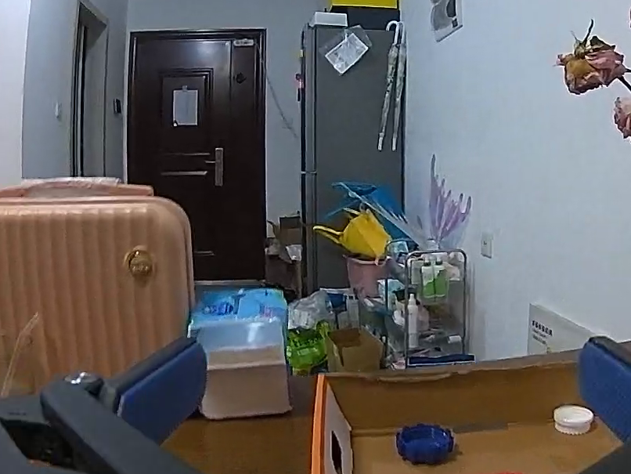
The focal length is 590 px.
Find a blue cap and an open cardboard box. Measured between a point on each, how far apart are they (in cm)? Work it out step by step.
Blue cap: pixel (425, 444), depth ≈ 50.5 cm
Open cardboard box: pixel (476, 378), depth ≈ 56.6 cm
Offset across the image ≈ 7.0 cm
Depth offset = 56.6 − 50.5 = 6.1 cm
Distance = √(offset across the image² + depth offset²) = √(7.0² + 6.1²) = 9.3 cm
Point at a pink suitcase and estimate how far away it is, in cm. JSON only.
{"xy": [61, 280], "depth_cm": 52.3}
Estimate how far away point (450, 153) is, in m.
2.50
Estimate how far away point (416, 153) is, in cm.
297.9
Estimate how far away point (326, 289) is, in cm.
299.6
